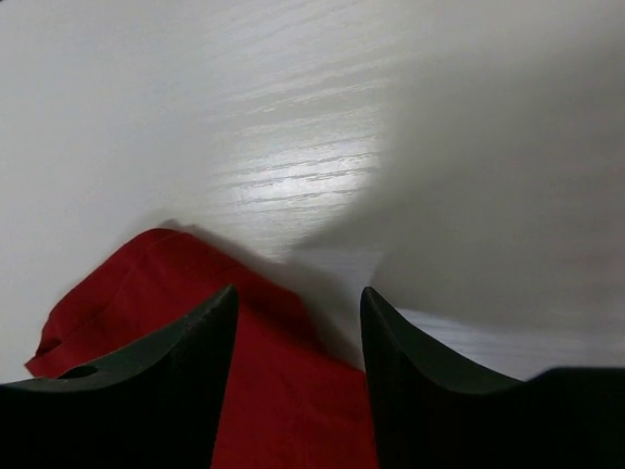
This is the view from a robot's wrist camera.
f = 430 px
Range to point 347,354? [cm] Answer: 16.3
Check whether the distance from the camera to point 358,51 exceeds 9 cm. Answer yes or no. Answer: Yes
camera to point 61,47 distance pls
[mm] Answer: 170
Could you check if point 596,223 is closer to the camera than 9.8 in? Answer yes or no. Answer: Yes
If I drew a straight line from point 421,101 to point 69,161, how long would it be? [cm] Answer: 15.5
